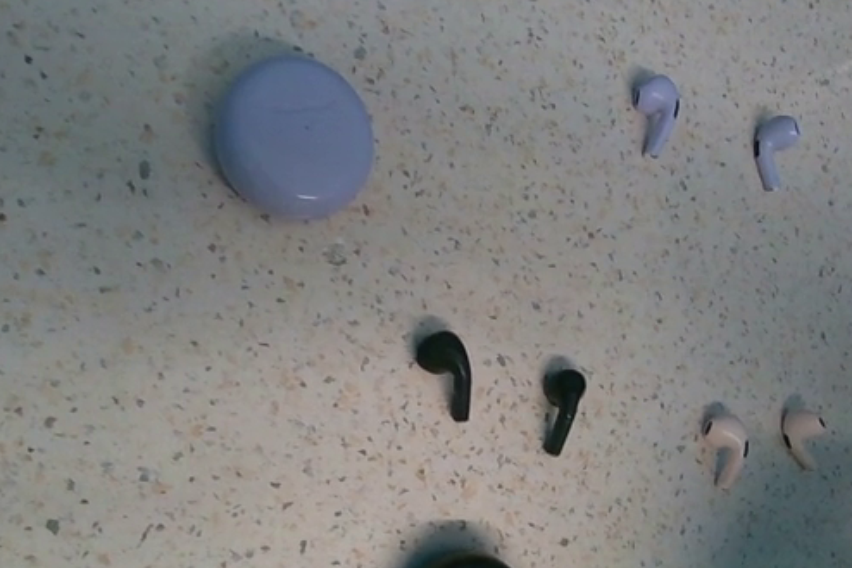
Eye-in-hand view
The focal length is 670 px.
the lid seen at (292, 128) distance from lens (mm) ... 197
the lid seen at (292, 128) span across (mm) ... 47
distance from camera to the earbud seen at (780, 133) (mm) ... 302
